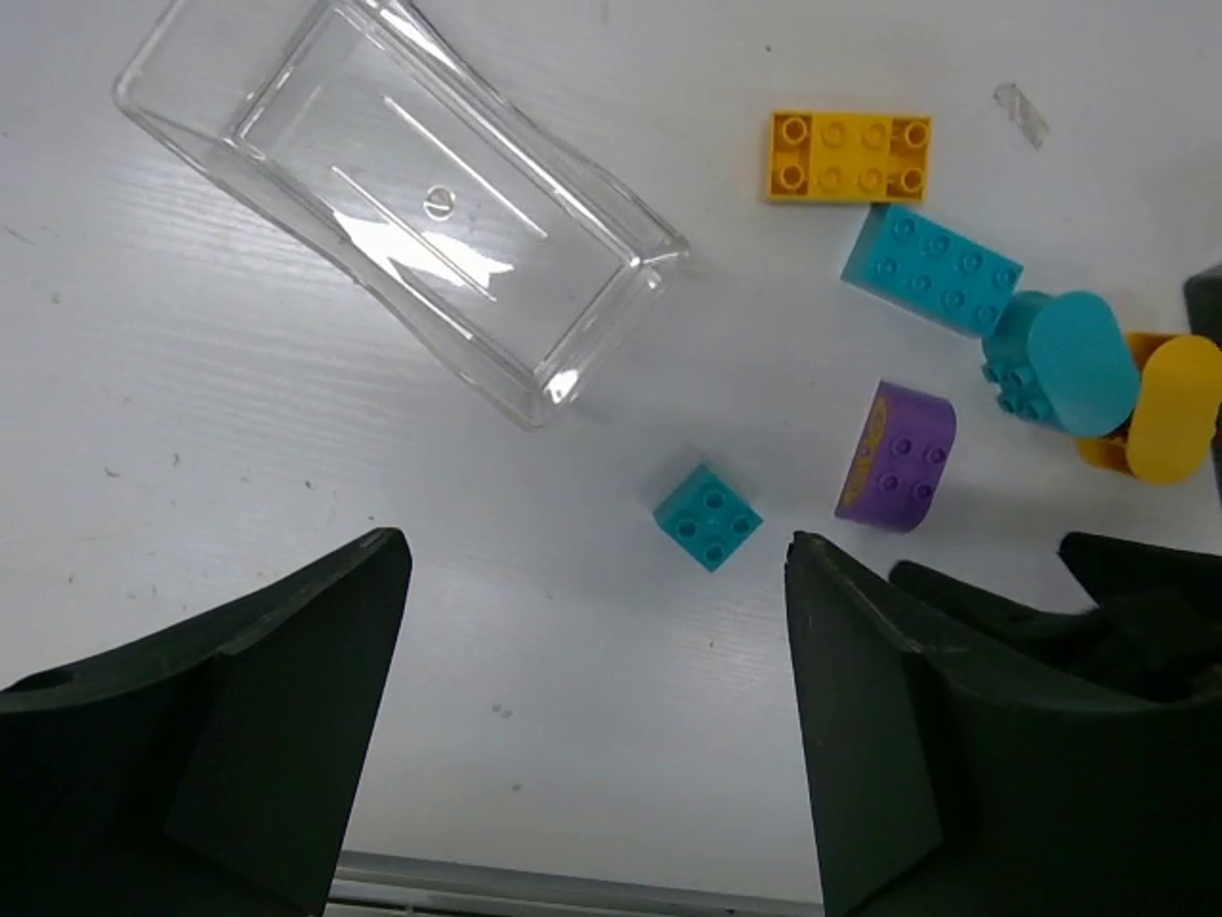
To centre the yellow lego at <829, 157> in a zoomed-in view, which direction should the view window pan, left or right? Right
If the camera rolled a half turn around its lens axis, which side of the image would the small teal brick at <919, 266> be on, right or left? Left
